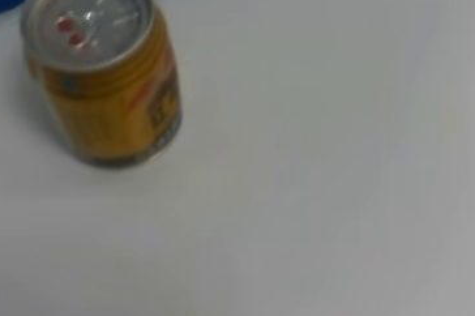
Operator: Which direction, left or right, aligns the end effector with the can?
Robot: Left
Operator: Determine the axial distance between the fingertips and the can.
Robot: 219 millimeters
